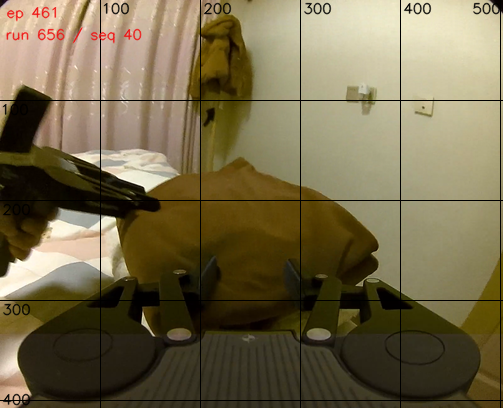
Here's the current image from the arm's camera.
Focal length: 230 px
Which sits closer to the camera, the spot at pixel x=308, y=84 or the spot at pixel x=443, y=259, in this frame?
spot at pixel x=443, y=259
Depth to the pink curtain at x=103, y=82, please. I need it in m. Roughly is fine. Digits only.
1.3
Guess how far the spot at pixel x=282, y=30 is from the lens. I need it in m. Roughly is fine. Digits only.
1.4
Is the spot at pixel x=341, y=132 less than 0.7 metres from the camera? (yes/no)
no
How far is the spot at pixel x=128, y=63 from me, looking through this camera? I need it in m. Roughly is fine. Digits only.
1.4
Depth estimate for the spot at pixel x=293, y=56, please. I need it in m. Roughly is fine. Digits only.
1.3
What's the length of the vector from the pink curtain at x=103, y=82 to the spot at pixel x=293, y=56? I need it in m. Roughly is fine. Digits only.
1.4
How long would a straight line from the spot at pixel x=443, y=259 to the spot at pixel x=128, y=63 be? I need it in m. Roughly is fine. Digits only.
2.4
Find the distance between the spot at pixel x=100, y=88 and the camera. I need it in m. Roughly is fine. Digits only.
1.3
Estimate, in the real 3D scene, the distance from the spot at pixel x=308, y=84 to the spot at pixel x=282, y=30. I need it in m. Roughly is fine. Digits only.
0.6
